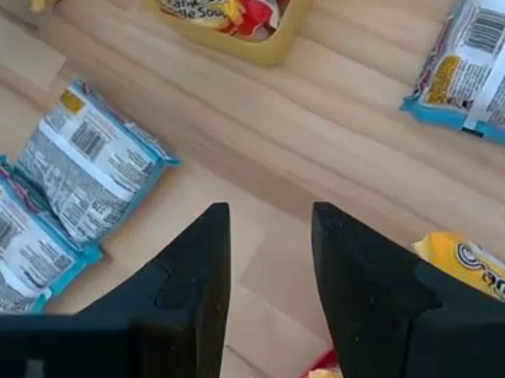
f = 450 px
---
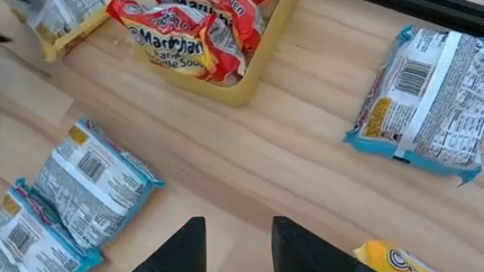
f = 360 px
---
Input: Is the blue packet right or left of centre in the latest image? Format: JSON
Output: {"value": "left"}
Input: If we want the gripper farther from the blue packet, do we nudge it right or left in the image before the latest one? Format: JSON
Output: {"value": "right"}
